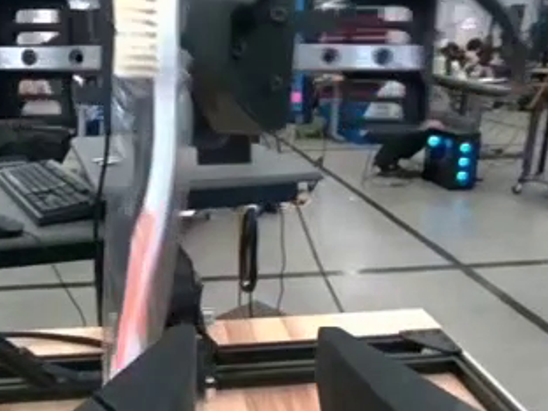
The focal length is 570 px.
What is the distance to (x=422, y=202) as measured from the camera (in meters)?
4.620

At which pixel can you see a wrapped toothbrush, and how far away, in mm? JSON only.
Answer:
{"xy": [141, 144], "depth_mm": 146}

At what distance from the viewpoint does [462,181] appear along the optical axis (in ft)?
16.394

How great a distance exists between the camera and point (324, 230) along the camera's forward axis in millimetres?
4007

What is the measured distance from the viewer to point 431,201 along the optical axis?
15.345 ft

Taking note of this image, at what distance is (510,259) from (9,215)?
315.2cm

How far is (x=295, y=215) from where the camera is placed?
4296mm

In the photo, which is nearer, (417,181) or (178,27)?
(178,27)

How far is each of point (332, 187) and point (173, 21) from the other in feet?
16.391

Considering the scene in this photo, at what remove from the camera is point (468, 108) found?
5650 millimetres

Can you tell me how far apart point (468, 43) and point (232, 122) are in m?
5.994

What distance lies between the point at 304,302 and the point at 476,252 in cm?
133.5

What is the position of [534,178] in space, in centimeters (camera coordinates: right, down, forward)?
(210.1, -20.6, 497.7)

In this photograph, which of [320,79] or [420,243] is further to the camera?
[420,243]

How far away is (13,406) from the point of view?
61.5cm

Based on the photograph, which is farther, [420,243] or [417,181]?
[417,181]

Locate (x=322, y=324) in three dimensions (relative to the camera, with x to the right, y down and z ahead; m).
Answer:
(0.068, 0.173, 0.834)

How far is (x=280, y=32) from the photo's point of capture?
0.712 ft
